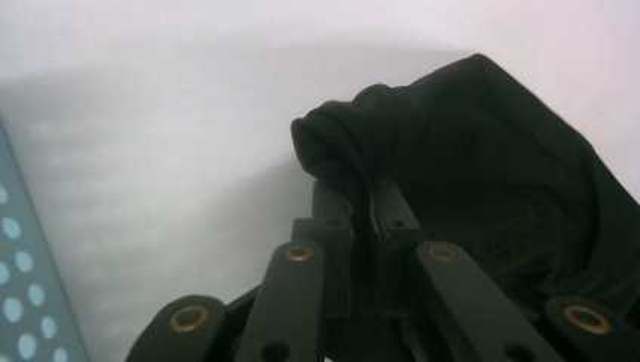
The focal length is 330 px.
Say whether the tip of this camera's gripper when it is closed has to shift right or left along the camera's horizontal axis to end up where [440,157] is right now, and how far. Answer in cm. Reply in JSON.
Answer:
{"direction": "right", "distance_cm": 5.2}

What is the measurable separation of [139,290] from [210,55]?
129 mm

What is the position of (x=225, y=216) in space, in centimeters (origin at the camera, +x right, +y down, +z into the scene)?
(-5.2, 1.9, 18.0)

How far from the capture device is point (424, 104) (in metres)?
0.172

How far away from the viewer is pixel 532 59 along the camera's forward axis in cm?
23.6

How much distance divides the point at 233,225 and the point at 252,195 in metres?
0.020

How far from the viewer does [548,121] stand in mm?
193

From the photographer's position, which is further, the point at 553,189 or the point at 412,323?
the point at 553,189

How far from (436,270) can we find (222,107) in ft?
0.483

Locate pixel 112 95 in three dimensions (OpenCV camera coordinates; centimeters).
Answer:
(-10.4, -4.3, 16.3)

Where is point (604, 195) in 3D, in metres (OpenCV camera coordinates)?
(0.166, 0.008, 0.190)

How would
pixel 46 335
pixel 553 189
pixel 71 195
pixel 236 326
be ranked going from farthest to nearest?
1. pixel 553 189
2. pixel 71 195
3. pixel 46 335
4. pixel 236 326

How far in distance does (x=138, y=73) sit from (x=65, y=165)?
0.187 feet

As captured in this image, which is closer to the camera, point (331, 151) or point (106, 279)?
point (331, 151)

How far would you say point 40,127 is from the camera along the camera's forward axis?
0.154 metres

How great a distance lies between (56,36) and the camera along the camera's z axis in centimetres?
15.5

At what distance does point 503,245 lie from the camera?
0.559ft

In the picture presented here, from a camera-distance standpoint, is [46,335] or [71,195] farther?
[71,195]

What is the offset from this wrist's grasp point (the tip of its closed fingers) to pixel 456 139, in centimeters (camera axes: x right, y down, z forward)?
(6.3, -3.0, 6.2)

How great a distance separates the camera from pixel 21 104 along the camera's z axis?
152 millimetres

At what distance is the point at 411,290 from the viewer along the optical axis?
7.7 centimetres

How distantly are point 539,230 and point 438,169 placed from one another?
0.228ft

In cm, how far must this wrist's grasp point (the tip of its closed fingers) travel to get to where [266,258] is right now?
9.1

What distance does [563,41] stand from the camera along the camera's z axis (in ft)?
0.801

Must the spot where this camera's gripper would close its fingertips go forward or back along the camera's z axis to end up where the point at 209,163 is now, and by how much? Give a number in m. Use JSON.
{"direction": "forward", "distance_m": 0.063}

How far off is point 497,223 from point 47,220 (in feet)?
0.738

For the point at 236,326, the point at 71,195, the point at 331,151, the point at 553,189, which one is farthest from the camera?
the point at 553,189
